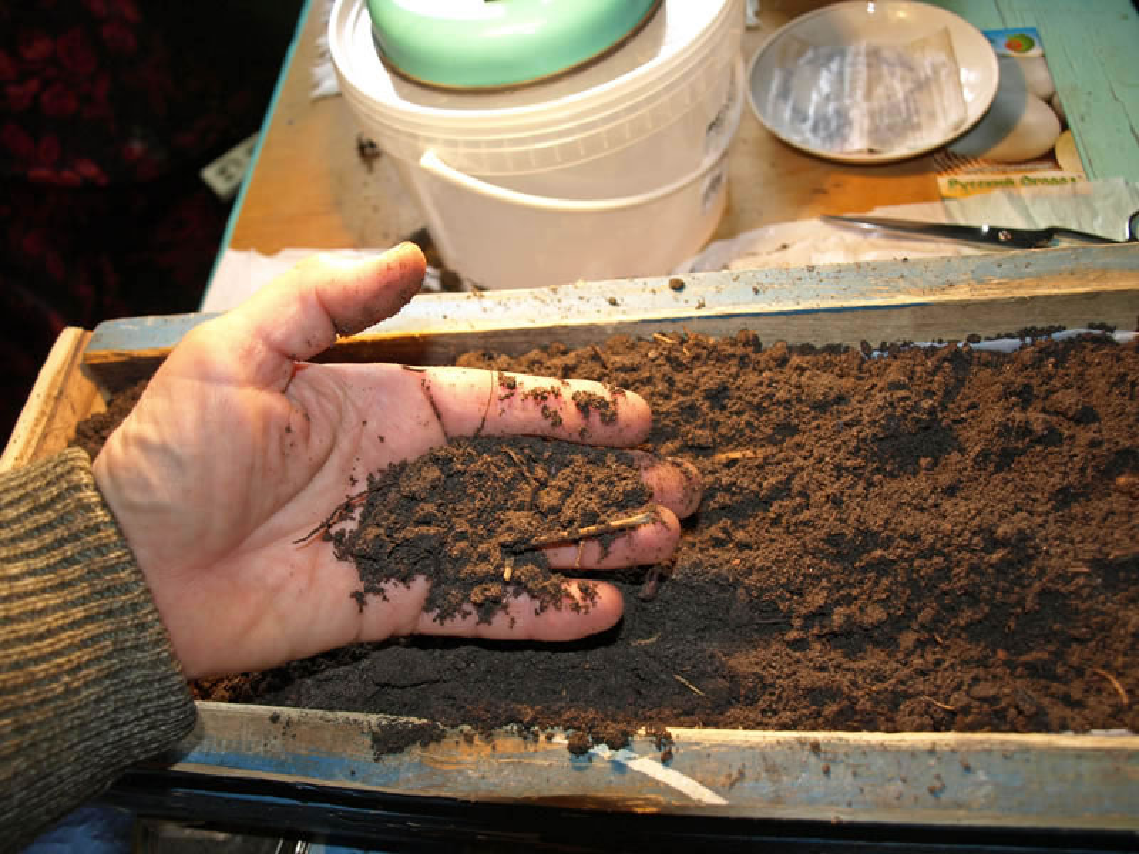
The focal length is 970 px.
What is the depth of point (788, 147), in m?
0.58
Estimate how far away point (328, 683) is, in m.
0.37
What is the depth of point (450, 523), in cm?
35.3
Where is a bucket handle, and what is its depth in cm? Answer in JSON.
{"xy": [581, 205], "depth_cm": 44.0}
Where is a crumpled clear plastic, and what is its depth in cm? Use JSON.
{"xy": [867, 94], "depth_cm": 57.4}
